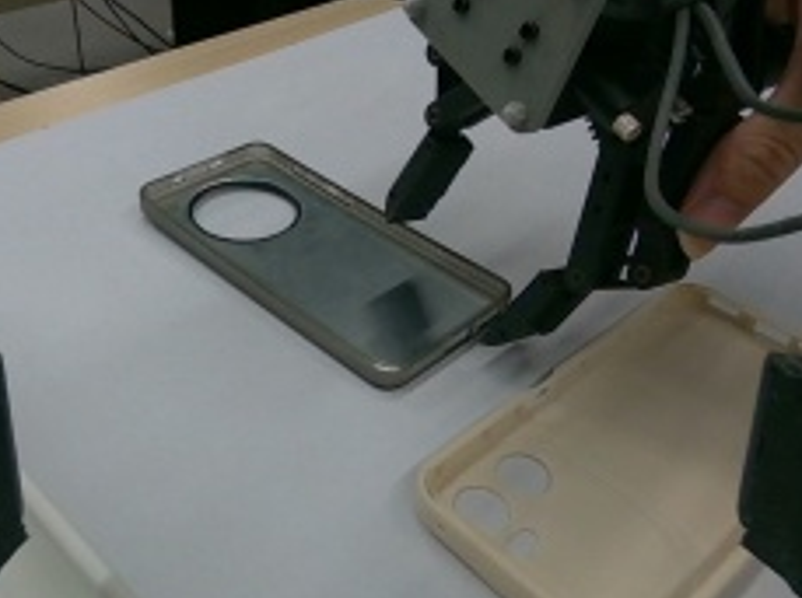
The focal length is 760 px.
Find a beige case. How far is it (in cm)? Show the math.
Pixel: (611, 512)
Edges: (556, 372), (747, 562)
Apparent span = sqrt((747 - 556)^2 + (562 - 372)^2) = 269 px
True span: about 8.4 cm
Distance = focal length * true span / apparent span = 760 * 8.4 / 269 = 23.7 cm
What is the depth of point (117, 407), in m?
0.27
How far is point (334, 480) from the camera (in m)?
0.24
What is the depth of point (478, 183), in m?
0.40
